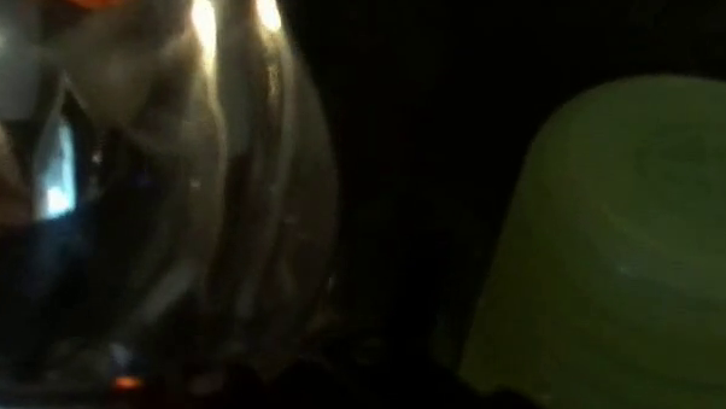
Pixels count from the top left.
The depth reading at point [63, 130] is 13.6 cm.
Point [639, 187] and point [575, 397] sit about 3.2 cm from each other.
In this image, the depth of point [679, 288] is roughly 11.4 cm.
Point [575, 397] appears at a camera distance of 12.7 cm.
